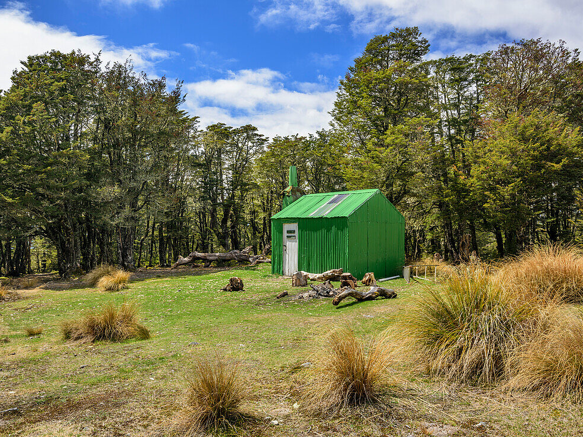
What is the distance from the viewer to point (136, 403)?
380cm

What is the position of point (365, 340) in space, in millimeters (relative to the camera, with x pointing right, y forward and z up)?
(1226, 5556, -2024)

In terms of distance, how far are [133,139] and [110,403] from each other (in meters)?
24.4

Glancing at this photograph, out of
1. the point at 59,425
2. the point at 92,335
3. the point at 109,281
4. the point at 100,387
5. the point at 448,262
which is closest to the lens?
the point at 59,425

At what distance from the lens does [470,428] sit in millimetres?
3029

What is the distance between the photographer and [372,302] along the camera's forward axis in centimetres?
942

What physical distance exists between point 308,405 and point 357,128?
2527 centimetres

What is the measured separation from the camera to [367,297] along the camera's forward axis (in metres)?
9.74

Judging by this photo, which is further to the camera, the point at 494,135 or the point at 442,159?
the point at 442,159

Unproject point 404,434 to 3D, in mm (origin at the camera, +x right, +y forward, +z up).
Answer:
(1014, 2993, -1936)

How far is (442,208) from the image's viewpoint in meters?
24.7

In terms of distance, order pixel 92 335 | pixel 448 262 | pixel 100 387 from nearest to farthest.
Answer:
pixel 100 387 < pixel 92 335 < pixel 448 262

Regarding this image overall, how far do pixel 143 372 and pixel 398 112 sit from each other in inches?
937

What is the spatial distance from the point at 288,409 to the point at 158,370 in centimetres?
233

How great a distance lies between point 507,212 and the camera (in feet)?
63.9

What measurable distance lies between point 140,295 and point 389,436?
40.6ft

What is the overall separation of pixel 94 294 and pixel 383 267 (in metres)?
12.7

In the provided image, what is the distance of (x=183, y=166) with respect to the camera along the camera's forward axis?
32.6 metres

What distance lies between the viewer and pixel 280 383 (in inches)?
166

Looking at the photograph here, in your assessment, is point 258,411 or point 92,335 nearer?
point 258,411

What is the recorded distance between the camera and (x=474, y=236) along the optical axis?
25083 mm

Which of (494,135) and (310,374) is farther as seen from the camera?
(494,135)

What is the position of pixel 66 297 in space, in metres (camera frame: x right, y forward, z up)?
(-8.58, 13.25, -3.04)
